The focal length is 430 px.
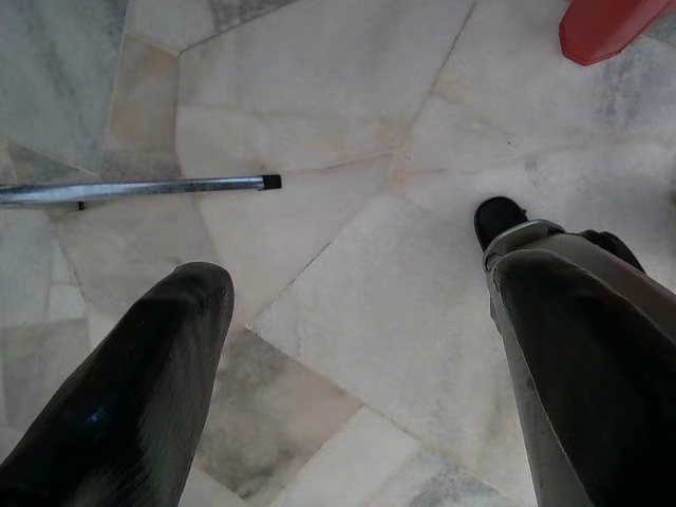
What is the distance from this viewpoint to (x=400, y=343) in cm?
64.9

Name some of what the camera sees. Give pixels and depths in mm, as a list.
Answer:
- marble floor [350,127]: 624 mm
- thin metal rod [137,189]: 526 mm

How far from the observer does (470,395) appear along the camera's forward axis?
0.634 m

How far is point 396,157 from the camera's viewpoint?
2.017ft

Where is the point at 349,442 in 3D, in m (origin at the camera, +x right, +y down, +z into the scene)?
(0.005, 0.309, 0.691)

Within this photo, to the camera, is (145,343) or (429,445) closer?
(145,343)

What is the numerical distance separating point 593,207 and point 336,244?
35.4 cm

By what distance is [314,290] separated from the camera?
26.46 inches

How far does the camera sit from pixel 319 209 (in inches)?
25.69

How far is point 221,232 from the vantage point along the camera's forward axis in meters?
0.697

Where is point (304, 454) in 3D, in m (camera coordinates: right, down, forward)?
(-0.068, 0.340, 0.713)

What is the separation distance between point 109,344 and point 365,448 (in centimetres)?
69.5

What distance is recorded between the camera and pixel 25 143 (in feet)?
2.548

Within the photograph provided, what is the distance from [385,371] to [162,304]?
62.1 centimetres

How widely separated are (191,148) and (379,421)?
0.526m

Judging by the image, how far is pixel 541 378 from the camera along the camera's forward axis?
8.3 centimetres

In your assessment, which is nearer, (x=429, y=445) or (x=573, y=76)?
(x=573, y=76)

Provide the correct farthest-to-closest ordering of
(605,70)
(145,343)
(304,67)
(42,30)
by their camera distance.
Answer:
(42,30), (304,67), (605,70), (145,343)
